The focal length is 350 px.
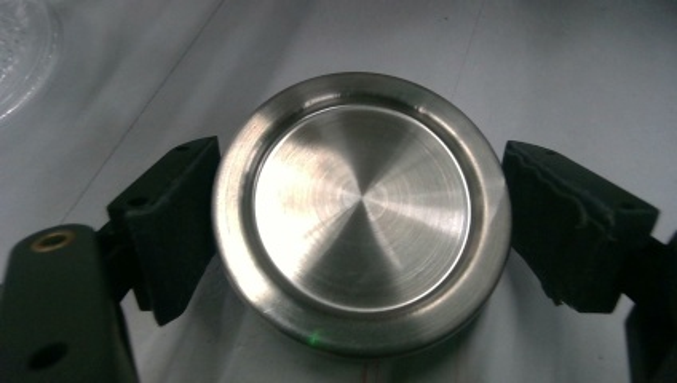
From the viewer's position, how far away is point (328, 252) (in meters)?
0.074

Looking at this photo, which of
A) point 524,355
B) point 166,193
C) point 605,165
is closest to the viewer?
point 166,193

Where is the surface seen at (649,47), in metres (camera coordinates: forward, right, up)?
(0.130, 0.117, 0.055)

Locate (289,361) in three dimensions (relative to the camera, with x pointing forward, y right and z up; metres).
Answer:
(0.087, -0.012, -0.043)

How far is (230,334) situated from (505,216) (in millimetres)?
73

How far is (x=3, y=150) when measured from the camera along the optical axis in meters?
0.105

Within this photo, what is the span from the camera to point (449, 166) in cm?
8.1

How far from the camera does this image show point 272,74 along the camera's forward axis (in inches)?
4.68

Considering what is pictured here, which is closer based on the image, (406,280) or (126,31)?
(406,280)

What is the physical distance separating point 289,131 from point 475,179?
45mm

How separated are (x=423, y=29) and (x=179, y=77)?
8.9 centimetres

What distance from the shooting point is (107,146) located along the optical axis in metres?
0.107

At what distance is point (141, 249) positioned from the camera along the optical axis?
0.213 ft

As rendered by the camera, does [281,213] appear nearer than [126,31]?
Yes

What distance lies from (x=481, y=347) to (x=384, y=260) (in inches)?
1.62

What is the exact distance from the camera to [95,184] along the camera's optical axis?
0.102m

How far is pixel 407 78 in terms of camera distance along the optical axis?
0.120 meters
